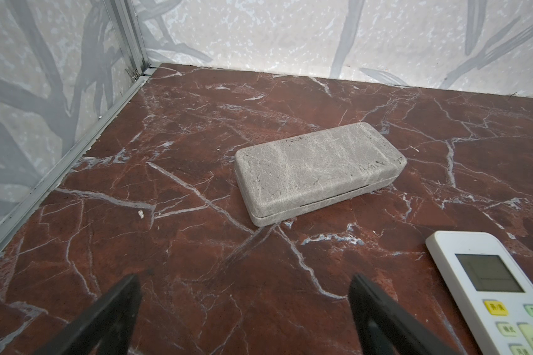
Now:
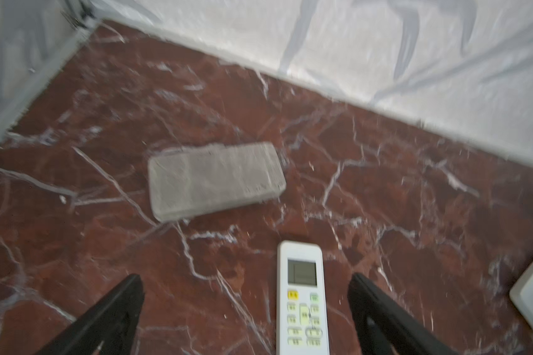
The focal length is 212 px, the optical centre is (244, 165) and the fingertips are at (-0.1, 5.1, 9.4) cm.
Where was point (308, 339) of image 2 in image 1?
out of view
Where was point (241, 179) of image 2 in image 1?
[349, 158]
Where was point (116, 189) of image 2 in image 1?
[198, 197]
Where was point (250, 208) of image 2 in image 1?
[363, 201]
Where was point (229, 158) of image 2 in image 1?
[324, 139]
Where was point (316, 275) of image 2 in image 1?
[514, 275]
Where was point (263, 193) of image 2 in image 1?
[383, 171]
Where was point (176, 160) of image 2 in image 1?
[266, 148]
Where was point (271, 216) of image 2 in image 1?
[393, 207]
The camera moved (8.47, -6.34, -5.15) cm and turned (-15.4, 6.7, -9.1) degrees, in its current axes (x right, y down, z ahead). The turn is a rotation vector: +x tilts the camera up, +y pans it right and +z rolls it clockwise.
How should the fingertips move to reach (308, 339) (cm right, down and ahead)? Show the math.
Match in image 1: out of view, so can't triangulate
Estimated depth ≈ 22.5 cm
Right of the camera ≈ 6.8 cm
Down from the camera ≈ 17.3 cm
From the fingertips = (right, down, depth) − fingertips = (6.8, 17.3, 22.5) − (-0.1, 5.1, 9.4) = (6.9, 12.2, 13.1) cm
Would closing now pinch that exact spot? no
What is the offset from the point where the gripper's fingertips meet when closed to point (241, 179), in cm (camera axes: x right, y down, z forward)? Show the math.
Match in image 1: (349, 158)
Lens distortion: small
With the camera's turn undone = (349, 158) rotated by (15.4, -6.7, 9.1) degrees = (327, 116)
Disparity in x = 327 − 241 = 86 px
Pixels from centre = 327 − 244 = 83 px
Depth = (focal length × move right − pixels from centre × move ahead) / disparity = (212 × 8.47 − 83 × (-5.15)) / 86 = (1795.64 − (-427.45)) / 86 = 2223.09 / 86 = 25.8 cm
Right of the camera = (x − centre x) × depth / focal length = (241 − 244) × 25.8 / 212 = -0.4 cm
Down from the camera = (y − centre y) × depth / focal length = (179 − 165) × 25.8 / 212 = 1.7 cm
From the fingertips = (right, down, depth) − fingertips = (-0.4, 1.7, 25.8) − (-0.1, 5.1, 9.4) = (-0.3, -3.4, 16.4) cm
Would closing now pinch that exact spot? no
